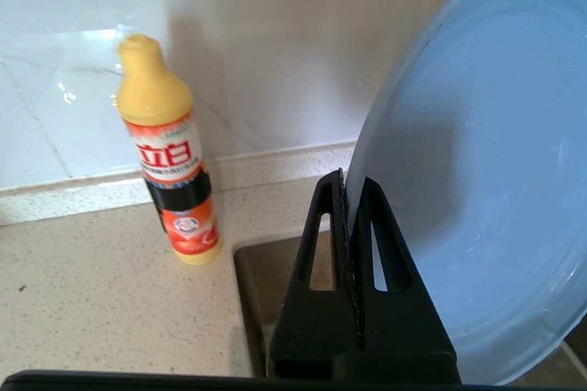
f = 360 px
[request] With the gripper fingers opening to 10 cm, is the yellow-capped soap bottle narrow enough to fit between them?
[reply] Yep
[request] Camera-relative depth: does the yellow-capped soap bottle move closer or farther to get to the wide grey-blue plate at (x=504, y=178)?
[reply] Closer
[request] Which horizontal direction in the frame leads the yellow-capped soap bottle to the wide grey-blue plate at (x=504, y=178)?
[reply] Right
